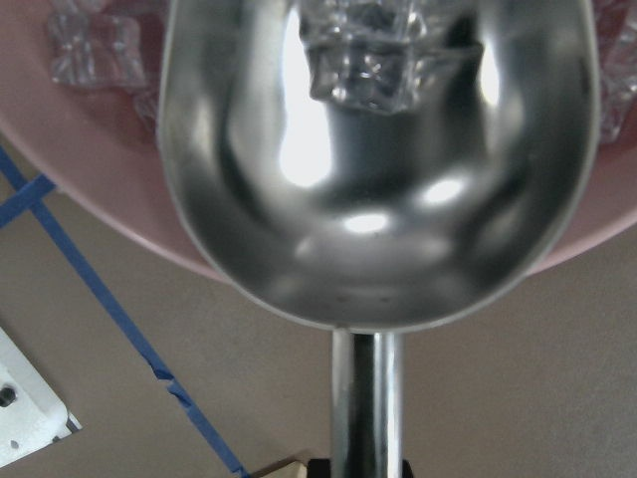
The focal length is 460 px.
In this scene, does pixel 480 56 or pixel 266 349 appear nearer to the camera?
pixel 480 56

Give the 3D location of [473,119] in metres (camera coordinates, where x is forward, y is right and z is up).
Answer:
(0.137, 0.046, 0.035)

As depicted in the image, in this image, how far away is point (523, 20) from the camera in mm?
130

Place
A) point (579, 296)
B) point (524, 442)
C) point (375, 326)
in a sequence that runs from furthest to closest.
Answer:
point (524, 442) → point (579, 296) → point (375, 326)

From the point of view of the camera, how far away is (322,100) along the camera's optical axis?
0.457ft

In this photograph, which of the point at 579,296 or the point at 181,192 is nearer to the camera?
the point at 181,192

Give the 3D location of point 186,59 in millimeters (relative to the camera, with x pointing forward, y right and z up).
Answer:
(137, -40, 53)

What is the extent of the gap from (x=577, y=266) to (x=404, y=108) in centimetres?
12.0

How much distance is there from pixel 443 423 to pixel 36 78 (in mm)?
234

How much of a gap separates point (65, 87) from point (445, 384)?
20.9 cm

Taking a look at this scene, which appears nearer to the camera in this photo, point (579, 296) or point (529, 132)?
point (529, 132)

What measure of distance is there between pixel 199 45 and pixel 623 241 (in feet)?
0.601

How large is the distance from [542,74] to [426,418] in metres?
0.180

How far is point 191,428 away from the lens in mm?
276

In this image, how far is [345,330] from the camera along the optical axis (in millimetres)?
114

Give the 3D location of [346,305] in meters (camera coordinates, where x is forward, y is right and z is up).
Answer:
(0.121, 0.007, -0.018)

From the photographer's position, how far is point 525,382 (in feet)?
0.738

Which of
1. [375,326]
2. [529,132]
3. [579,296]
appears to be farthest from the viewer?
[579,296]

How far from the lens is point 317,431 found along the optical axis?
25.9 centimetres

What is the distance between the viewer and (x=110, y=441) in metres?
0.292

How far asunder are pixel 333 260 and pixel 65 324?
20.7 centimetres

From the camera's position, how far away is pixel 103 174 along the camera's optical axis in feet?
0.472

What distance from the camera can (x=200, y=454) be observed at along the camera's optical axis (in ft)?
0.922
